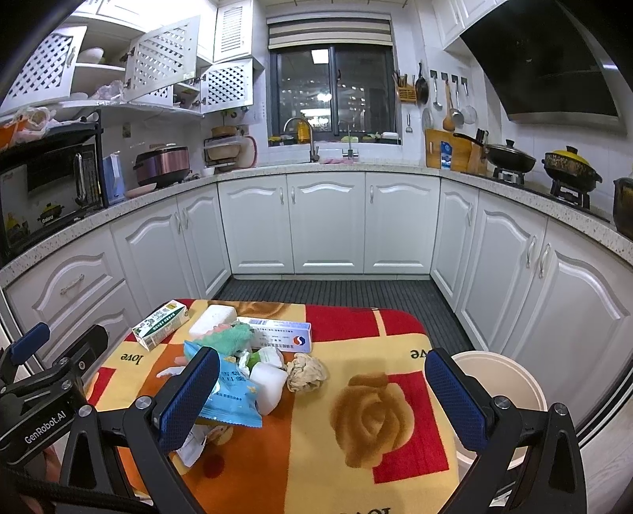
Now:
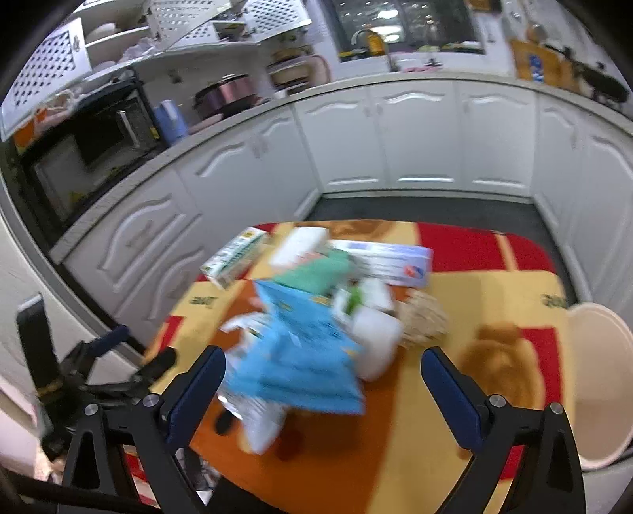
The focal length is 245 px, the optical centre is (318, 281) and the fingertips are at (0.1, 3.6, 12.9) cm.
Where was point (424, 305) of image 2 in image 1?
[306, 363]
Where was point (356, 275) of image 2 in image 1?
[256, 344]
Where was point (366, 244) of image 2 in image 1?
[264, 321]
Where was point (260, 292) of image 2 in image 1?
[187, 349]
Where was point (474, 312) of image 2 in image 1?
[350, 366]
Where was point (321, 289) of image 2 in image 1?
[231, 352]
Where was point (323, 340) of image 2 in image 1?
[233, 382]
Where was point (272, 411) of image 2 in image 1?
[198, 435]
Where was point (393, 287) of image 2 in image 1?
[283, 352]
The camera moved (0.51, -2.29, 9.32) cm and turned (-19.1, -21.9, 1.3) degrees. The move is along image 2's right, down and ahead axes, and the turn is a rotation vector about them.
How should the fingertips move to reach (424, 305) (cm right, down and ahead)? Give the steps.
In image 1: (306, 363)
Lens distortion: small
With the camera's turn undone = (306, 363) rotated by (19.1, 21.9, -1.3) degrees = (403, 279)
Shift in y = 279 − 305 = -26 px
Pixels from centre = 279 − 281 = -2 px
Depth = (focal length × move down − pixels from centre × move ahead) ÷ shift = (245 × (-2.29) − (-2) × 9.32) ÷ (-26) = (-561.05 − (-18.64)) ÷ (-26) = -542.41 ÷ (-26) = 20.9 cm
Right of the camera ≈ 9.7 cm
Down from the camera ≈ 2.2 cm
From the fingertips = (right, down, depth) − fingertips = (9.7, 2.2, 20.9) − (0.1, 3.6, 12.9) = (9.6, -1.4, 8.0) cm
Between the fingers? no
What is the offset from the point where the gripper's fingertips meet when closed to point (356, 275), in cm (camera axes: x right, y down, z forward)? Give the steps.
In image 1: (256, 344)
Lens distortion: too large to triangulate
Depth by eye ≈ 29.6 cm
Right of the camera = (x − centre x) × depth ÷ focal length = (356 − 318) × 29.6 ÷ 245 = 4.6 cm
Down from the camera = (y − centre y) × depth ÷ focal length = (275 − 281) × 29.6 ÷ 245 = -0.7 cm
From the fingertips = (right, down, depth) − fingertips = (4.6, -0.7, 29.6) − (0.1, 3.6, 12.9) = (4.5, -4.3, 16.7) cm
Between the fingers? no
